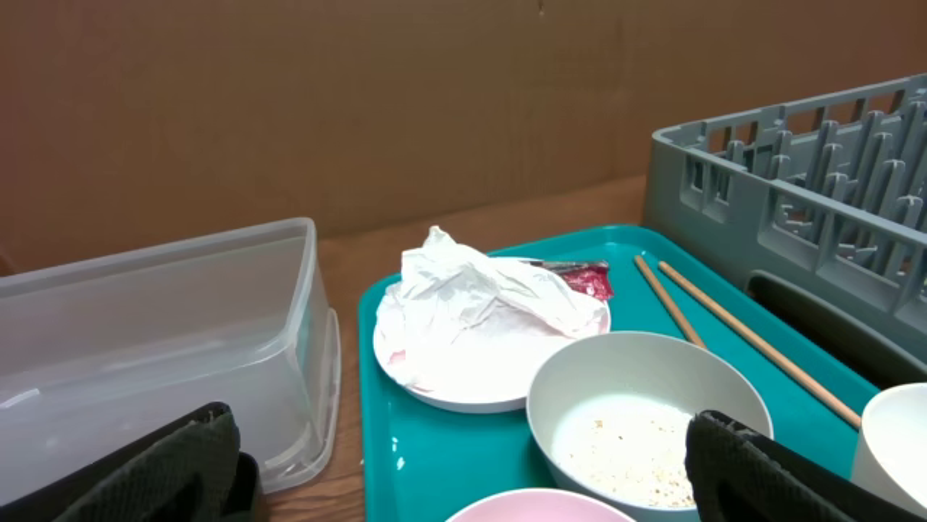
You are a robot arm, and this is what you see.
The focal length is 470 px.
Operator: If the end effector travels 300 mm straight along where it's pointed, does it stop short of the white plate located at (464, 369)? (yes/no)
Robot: no
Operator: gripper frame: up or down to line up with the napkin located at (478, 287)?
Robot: down
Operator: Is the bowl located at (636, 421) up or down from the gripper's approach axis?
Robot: down
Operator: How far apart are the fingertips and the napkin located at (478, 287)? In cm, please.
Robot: 24.1
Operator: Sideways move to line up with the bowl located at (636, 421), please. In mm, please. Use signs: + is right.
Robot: 103
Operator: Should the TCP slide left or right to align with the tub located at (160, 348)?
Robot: left
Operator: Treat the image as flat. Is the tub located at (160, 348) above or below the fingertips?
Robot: above
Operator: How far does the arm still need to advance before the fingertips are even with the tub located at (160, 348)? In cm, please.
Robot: 26.9
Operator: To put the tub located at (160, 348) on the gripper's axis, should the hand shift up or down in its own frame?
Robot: down
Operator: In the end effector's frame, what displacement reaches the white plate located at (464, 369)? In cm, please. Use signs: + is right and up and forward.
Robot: -0.1, -15.3, 21.0
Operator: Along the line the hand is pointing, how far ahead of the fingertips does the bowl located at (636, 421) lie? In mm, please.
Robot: 140
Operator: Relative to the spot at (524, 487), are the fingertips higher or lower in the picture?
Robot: higher
